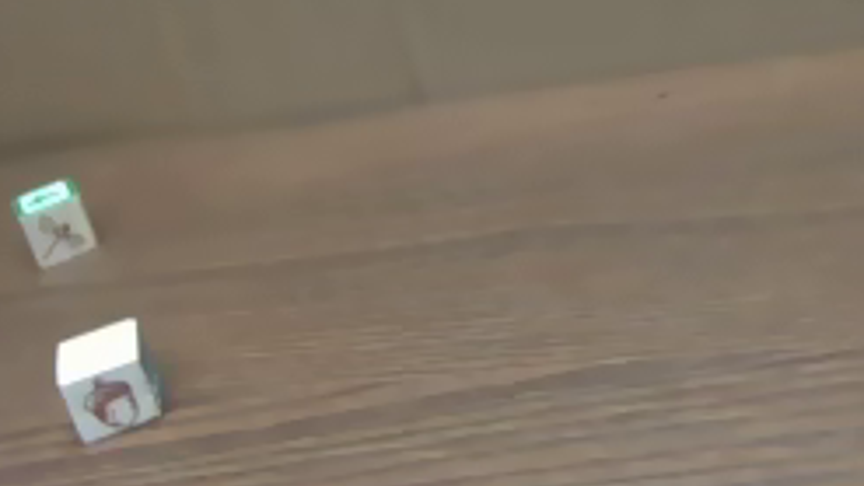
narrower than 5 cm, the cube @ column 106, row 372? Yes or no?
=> Yes.
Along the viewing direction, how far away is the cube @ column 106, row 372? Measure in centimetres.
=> ~41.7 cm.
